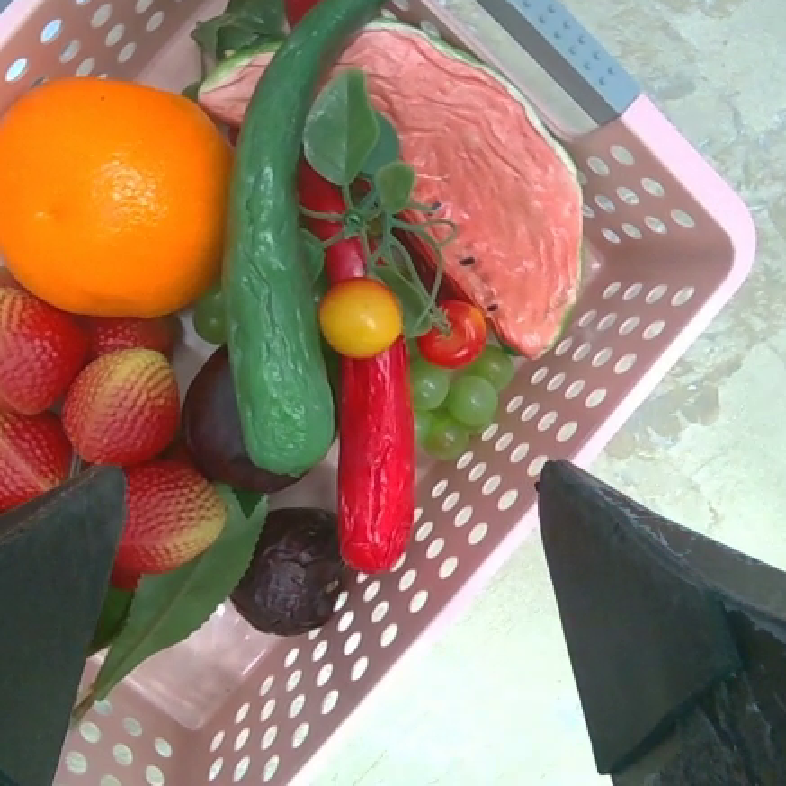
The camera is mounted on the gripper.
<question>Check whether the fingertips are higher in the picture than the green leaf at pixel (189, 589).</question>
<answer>Yes</answer>
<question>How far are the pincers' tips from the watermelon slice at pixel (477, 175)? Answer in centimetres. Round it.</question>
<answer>13cm</answer>
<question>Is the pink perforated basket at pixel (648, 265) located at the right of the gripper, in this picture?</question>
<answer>Yes</answer>
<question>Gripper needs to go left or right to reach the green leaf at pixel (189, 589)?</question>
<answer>Left</answer>
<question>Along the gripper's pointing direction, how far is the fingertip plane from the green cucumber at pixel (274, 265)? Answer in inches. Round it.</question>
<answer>3in</answer>
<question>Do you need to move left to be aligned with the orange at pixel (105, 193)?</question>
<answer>Yes</answer>
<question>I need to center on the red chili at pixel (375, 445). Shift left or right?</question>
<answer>Right</answer>
